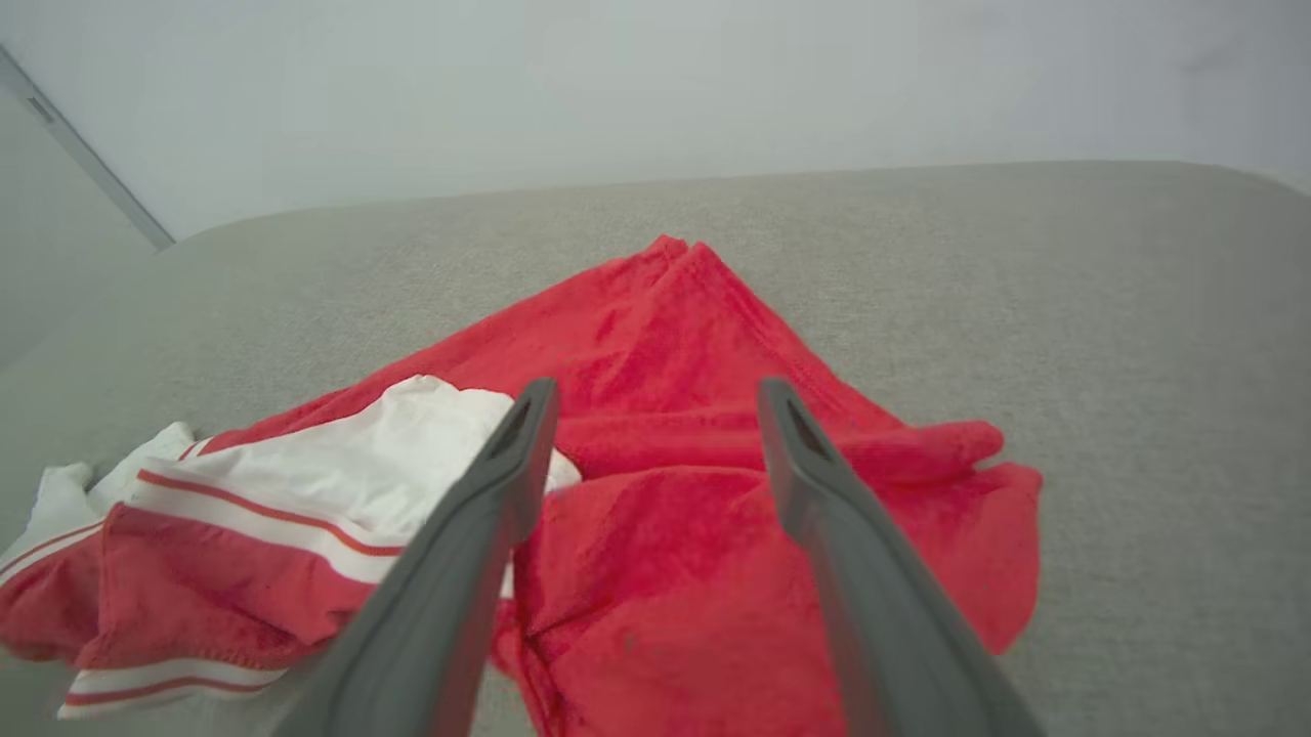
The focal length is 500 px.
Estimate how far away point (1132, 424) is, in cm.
20.4
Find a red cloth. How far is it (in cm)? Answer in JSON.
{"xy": [662, 627], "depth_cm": 15.9}
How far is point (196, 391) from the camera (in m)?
0.32
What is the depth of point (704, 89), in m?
0.53
